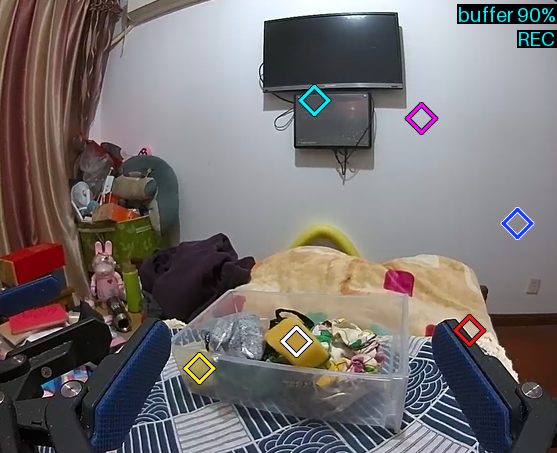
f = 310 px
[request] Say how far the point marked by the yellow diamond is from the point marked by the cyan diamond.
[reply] 1.44 m.
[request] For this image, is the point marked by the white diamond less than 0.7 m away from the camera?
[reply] Yep.
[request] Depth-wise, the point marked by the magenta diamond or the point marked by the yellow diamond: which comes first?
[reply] The point marked by the yellow diamond.
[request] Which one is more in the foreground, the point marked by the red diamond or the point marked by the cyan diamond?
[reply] The point marked by the red diamond.
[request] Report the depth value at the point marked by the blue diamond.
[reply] 1.34 m.
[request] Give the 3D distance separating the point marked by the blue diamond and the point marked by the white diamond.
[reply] 1.65 m.
